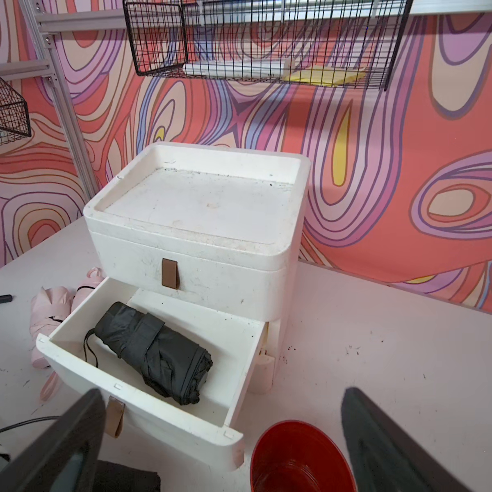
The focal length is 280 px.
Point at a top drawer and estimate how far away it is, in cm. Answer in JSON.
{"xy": [202, 207], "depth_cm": 38.8}
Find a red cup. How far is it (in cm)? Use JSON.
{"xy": [297, 462], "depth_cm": 33.6}
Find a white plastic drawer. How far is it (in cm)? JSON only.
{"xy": [194, 427], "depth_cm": 25.4}
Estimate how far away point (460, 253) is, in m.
0.532
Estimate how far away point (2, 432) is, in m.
0.397
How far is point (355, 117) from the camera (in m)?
0.508
